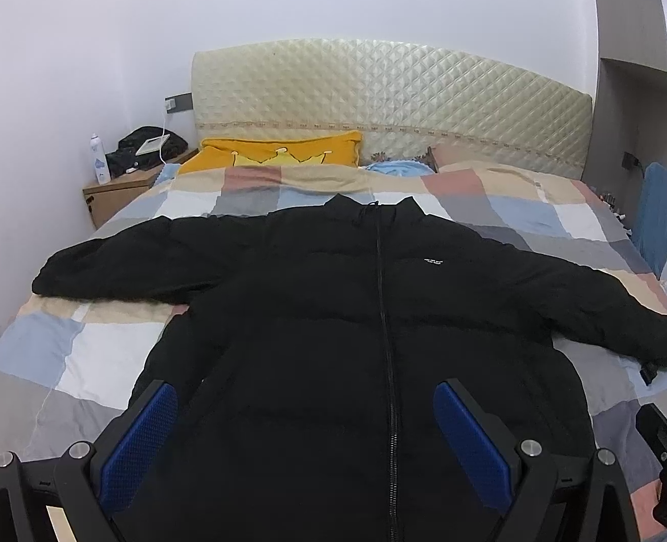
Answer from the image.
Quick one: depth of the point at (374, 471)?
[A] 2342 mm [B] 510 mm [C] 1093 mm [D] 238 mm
[D]
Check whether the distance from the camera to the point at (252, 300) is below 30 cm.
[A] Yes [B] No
[B]
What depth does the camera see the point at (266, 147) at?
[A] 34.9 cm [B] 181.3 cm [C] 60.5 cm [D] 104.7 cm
[D]
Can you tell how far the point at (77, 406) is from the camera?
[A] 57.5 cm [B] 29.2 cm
[B]
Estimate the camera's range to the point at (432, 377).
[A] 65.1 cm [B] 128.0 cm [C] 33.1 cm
[C]
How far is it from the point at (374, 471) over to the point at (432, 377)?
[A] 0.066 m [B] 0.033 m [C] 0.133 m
[C]
